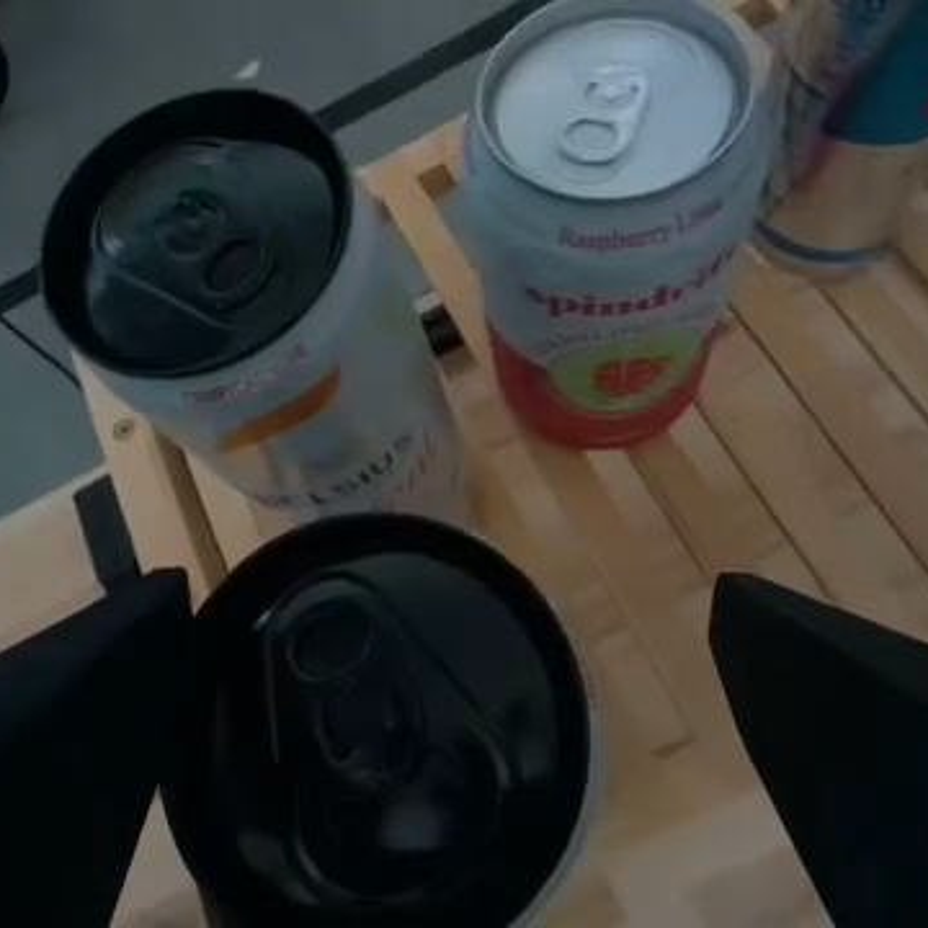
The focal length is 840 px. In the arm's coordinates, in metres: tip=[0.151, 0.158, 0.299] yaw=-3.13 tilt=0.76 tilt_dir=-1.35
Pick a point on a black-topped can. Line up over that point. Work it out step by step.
Black-topped can: at (382, 735)
Going straight down, the gripper lands at: (463, 616)
Gap right in the picture ≈ -0.009 m
Gap up in the picture ≈ -0.016 m
Picture right, in the arm's axes = (cos(yaw), sin(yaw)) = (cos(-3.13), sin(-3.13)) = (-1.000, -0.012)
Picture up, in the arm's axes = (-sin(yaw), cos(yaw)) = (0.012, -1.000)
Move = gap right * picture right + gap up * picture up = -0.009 * (-1.000, -0.012) + (-0.016) * (0.012, -1.000) = (0.009, 0.016) m
Target = tip + move = (0.151, 0.158) + (0.009, 0.016) = (0.160, 0.174) m
Distance to move = sqrt(0.009^2 + 0.016^2) = 0.018 m
Lined up already (within 0.02 m)? 0.018 < 0.02, so yes
